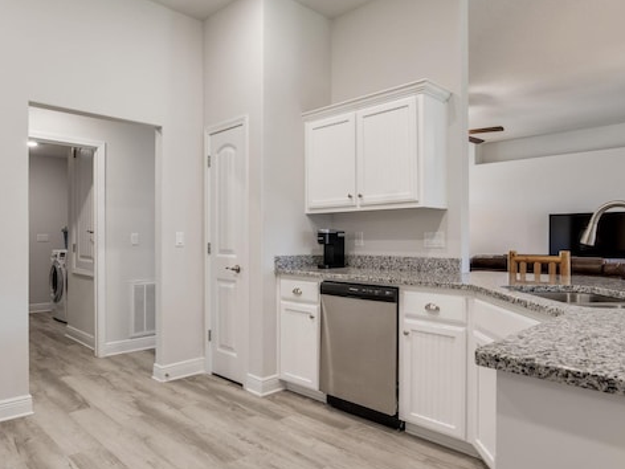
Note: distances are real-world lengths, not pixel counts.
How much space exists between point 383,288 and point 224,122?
1.89 meters

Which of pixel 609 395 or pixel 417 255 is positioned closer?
pixel 609 395

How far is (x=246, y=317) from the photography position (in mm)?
3372

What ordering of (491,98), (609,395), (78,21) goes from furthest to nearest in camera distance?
(491,98) > (78,21) > (609,395)

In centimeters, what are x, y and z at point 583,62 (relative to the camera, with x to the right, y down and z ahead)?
(297, -187, 501)

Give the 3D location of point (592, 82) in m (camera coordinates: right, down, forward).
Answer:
(3.47, -1.87, 5.65)

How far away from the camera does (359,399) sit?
2778 mm

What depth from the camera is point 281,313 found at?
10.9ft

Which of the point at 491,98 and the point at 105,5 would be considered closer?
the point at 105,5

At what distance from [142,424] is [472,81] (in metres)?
5.13

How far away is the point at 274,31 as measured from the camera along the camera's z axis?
3.40 meters

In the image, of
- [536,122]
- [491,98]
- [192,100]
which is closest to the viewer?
[192,100]

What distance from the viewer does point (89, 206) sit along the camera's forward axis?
15.2 feet

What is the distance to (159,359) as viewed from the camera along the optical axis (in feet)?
11.7

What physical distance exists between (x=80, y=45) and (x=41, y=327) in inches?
152

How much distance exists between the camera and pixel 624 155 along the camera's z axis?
7.11 meters

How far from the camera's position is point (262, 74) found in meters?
3.31

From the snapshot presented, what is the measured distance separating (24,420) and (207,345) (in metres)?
1.39

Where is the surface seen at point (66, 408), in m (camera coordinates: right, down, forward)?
(-1.64, 1.17, 2.88)

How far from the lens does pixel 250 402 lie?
10.1 ft

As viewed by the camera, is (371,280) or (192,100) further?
(192,100)

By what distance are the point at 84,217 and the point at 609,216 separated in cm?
786

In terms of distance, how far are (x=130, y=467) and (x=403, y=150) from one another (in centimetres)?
241
